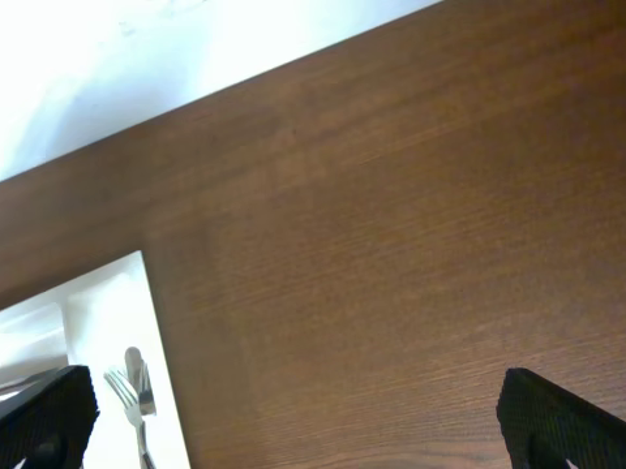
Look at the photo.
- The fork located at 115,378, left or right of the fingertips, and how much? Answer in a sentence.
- The horizontal offset in the image from the tool tip to the fork located at 115,378 is 17.5 cm left.
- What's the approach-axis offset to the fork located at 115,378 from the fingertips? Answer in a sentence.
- Looking down the gripper's axis, the fingertips are behind the fork located at 115,378 by 24.4 cm.
